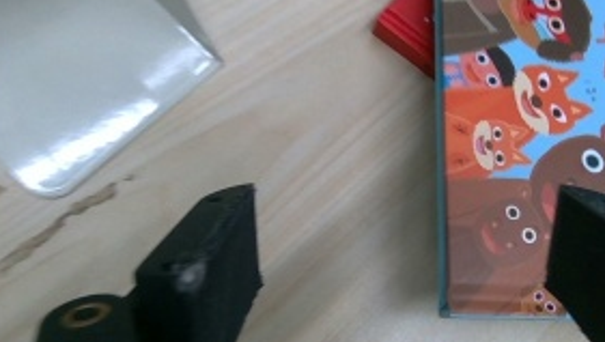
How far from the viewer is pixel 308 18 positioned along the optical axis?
0.212 metres

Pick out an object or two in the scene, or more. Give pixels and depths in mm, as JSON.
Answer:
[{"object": "red book", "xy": [405, 22], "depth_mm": 204}]

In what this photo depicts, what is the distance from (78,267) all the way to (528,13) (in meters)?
0.200

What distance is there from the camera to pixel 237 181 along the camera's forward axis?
0.189 metres

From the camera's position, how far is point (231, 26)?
0.207 metres

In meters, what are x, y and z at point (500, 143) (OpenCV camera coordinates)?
(0.074, -0.010, 0.166)

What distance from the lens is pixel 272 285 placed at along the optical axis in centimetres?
18.0

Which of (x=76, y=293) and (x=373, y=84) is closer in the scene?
(x=76, y=293)

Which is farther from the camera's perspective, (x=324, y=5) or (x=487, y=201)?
(x=324, y=5)

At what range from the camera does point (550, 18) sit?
0.608 feet

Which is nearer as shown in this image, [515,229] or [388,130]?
[515,229]

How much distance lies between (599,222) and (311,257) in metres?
0.119

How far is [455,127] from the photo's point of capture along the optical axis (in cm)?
16.7

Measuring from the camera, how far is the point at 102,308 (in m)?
0.071

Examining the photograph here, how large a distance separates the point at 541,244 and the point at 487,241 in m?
0.021

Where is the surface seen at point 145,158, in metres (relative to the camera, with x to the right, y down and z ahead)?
(-0.059, -0.005, 0.189)

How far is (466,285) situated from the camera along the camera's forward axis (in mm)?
150
